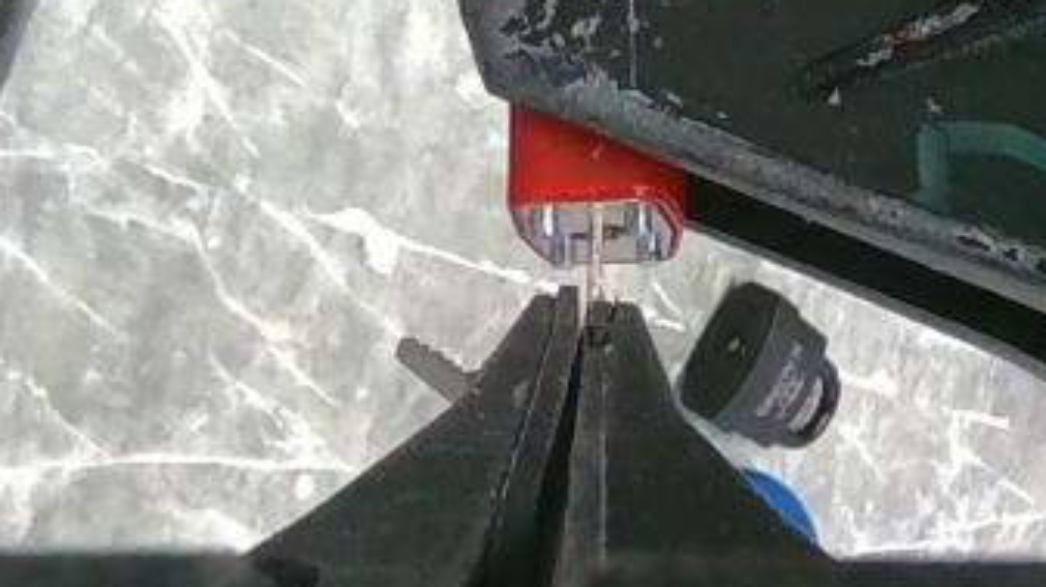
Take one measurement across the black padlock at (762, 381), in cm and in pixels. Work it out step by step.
Real span ≈ 5.4 cm
Edges: (736, 434), (797, 312)
Span in the image = √((797 - 736)² + (434 - 312)²) = 136 px
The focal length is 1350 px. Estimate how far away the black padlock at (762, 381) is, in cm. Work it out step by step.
Depth = focal length · real span / span in the image = 1350 · 5.4 / 136 = 53.6 cm
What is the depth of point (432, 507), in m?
0.086
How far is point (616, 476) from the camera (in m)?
0.091
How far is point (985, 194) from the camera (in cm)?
12.7
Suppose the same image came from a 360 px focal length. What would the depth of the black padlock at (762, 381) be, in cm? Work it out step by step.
Depth = focal length · real span / span in the image = 360 · 5.4 / 136 = 14.3 cm
